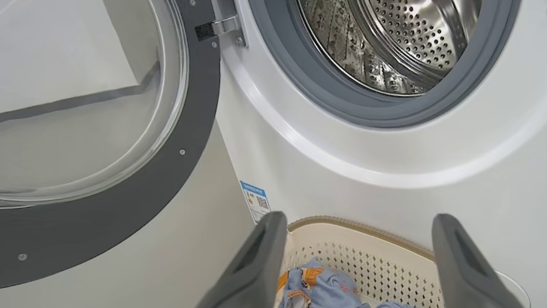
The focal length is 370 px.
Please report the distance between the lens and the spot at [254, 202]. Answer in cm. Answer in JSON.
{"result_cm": 72.3}
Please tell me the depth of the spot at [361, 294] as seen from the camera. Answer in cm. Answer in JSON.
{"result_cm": 57.0}
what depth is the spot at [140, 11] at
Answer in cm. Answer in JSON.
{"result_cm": 45.8}
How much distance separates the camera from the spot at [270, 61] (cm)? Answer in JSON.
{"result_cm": 51.2}
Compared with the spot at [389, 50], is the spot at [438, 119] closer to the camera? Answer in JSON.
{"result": true}
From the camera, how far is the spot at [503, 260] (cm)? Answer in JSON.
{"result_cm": 39.3}
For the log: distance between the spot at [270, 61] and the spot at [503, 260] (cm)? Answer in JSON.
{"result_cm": 38.1}
